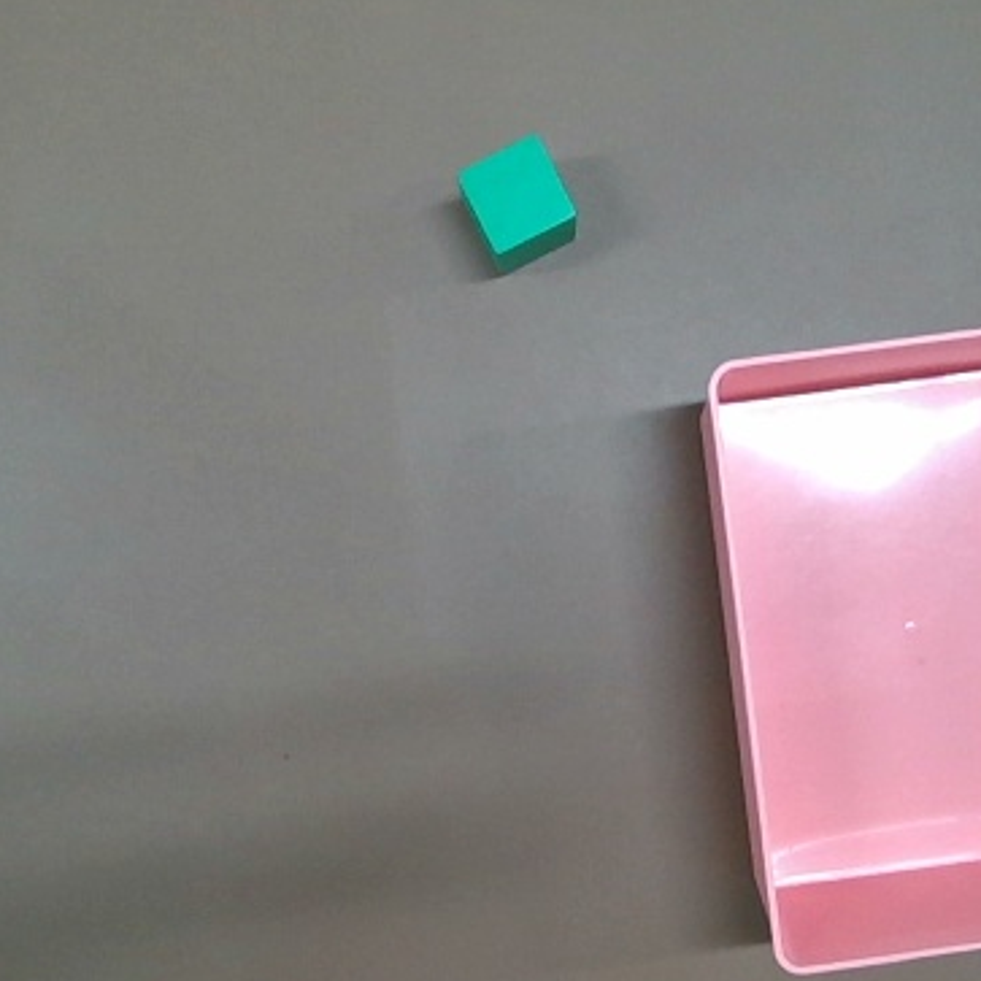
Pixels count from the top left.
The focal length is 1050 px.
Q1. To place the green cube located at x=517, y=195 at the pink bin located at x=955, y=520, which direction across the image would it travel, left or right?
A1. Right.

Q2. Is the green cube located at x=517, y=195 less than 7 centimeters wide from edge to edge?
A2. Yes.

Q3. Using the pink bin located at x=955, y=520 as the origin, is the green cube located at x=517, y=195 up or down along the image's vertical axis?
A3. Up.

